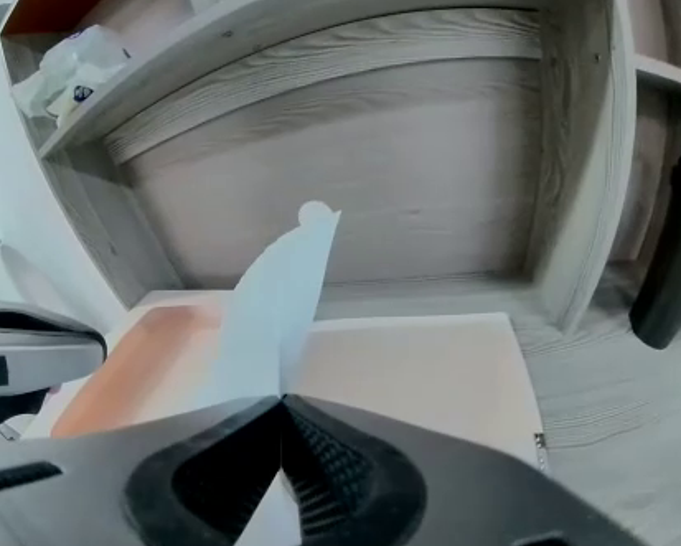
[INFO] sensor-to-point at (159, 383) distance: 0.264 m.
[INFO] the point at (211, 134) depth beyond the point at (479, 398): 0.062 m.
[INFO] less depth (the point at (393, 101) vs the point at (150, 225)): The point at (393, 101).
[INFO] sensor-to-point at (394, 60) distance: 0.215 m.
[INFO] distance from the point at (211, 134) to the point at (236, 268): 0.219 m.
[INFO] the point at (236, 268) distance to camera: 0.402 m.
